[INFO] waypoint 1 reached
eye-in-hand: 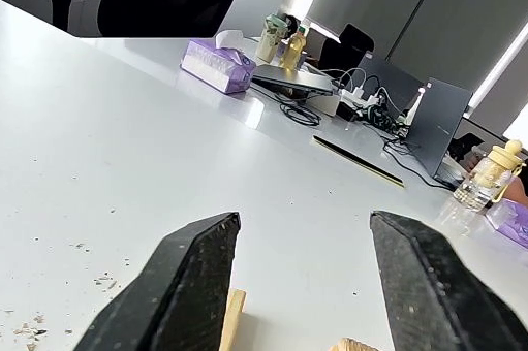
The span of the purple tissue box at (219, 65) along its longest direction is 13 centimeters.
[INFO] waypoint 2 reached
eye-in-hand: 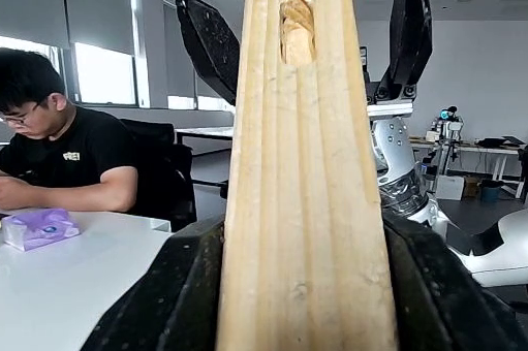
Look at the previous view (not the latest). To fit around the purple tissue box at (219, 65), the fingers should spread 7 centimeters.
